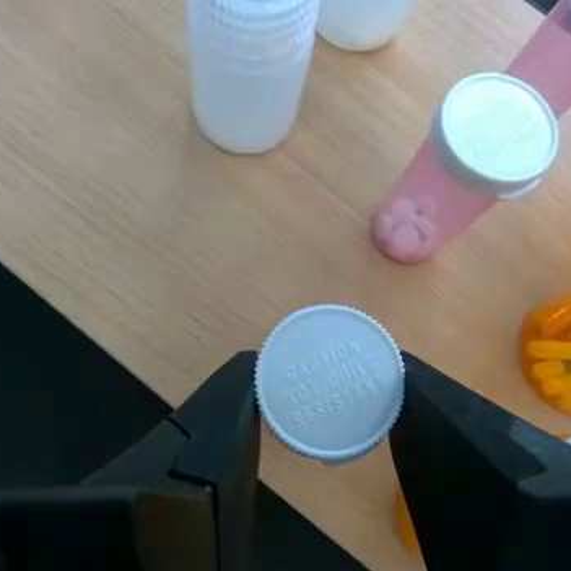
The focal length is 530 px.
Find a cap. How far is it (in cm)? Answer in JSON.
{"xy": [329, 366], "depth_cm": 9.2}
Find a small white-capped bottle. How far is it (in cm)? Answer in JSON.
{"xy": [249, 34], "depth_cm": 12.3}
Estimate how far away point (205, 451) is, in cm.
6.7
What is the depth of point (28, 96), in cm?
17.2
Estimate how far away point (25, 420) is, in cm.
18.1
